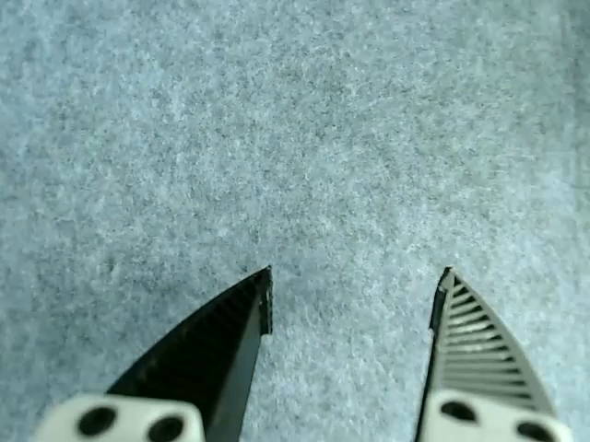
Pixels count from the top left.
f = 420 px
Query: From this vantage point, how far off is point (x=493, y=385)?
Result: It's roughly 0.082 metres from the lens.
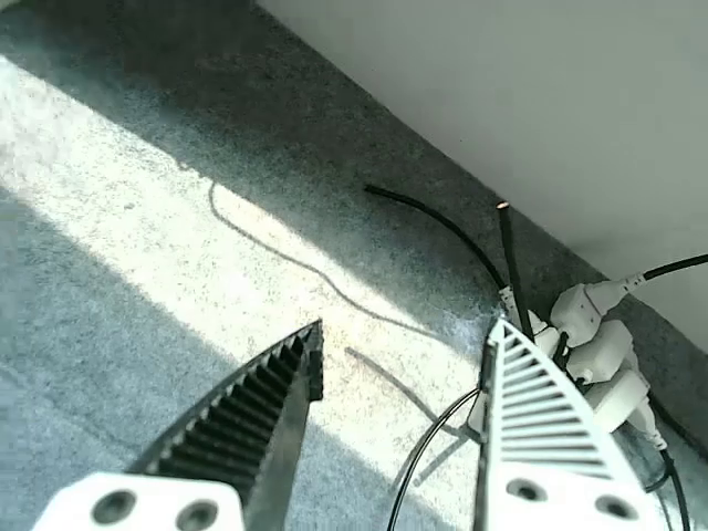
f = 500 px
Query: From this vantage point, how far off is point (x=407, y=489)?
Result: It's roughly 0.305 metres from the lens.
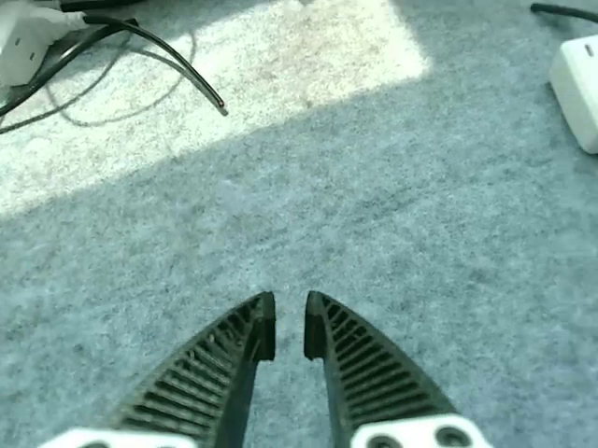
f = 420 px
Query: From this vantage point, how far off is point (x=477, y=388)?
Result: It's roughly 0.150 metres from the lens.
